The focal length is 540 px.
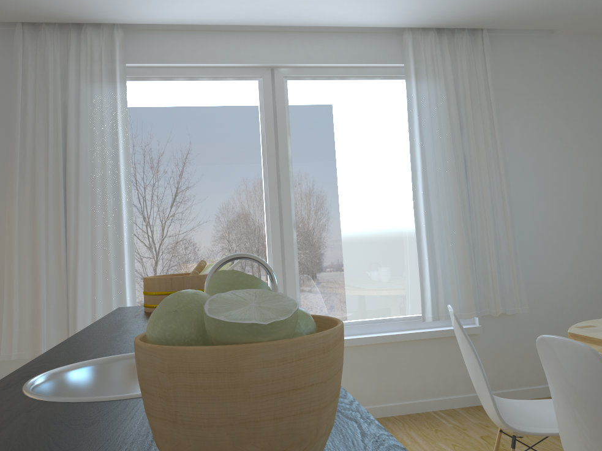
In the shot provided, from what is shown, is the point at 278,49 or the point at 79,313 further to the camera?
the point at 278,49

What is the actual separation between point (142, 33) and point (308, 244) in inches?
72.2

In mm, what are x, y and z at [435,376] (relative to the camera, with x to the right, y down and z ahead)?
(930, 1046, 3826)

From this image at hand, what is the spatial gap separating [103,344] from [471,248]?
2.92 metres

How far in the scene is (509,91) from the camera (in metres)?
4.05

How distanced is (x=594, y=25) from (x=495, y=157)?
4.23ft

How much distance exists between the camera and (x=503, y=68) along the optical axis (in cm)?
405

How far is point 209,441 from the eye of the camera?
0.46 metres

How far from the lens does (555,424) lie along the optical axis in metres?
2.08

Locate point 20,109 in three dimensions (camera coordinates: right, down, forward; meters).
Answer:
(-1.76, -0.73, 3.38)

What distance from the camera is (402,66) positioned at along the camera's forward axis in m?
3.96

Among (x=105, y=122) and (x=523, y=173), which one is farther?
(x=523, y=173)

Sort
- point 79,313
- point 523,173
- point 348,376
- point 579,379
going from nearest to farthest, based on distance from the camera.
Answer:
point 579,379 → point 79,313 → point 348,376 → point 523,173

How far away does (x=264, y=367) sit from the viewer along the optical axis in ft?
1.48

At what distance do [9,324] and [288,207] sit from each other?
1.87 m

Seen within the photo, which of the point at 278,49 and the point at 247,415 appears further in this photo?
the point at 278,49

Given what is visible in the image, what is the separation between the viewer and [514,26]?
3.93 metres

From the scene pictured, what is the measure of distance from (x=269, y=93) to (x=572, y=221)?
96.8 inches

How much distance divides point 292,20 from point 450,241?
1.87 m

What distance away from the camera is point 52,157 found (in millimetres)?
3399

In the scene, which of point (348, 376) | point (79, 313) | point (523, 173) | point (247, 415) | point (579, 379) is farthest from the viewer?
point (523, 173)

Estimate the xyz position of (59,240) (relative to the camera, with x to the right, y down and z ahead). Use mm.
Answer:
(-1489, 89, 3364)

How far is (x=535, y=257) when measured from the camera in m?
4.00
